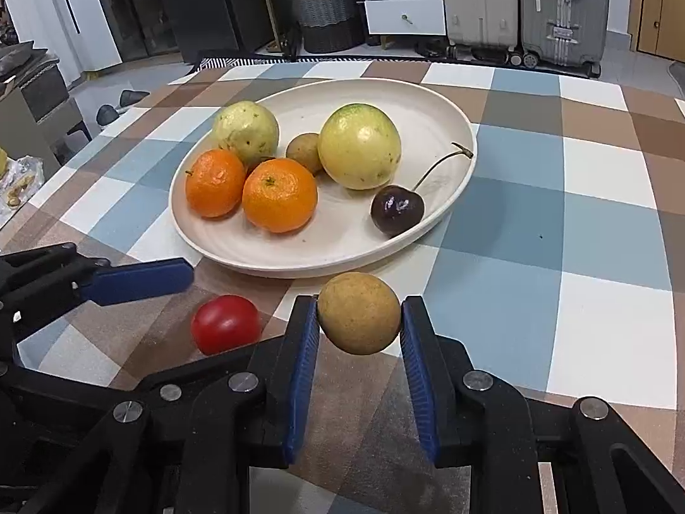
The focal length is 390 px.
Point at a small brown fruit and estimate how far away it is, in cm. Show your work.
Pixel: (358, 308)
Edges: (359, 272), (359, 354)
Size in pixels = 354 - 272 = 82 px
Actual size: about 2.6 cm
Depth = focal length * actual size / size in pixels = 390 * 2.6 / 82 = 12.4 cm
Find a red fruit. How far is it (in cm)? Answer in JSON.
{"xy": [225, 323], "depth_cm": 17.4}
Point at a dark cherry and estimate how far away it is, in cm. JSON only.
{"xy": [397, 208], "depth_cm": 21.9}
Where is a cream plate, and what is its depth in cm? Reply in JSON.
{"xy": [340, 237], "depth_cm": 24.1}
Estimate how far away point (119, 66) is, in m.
3.109
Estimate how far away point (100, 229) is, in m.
0.297
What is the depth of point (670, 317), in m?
0.155
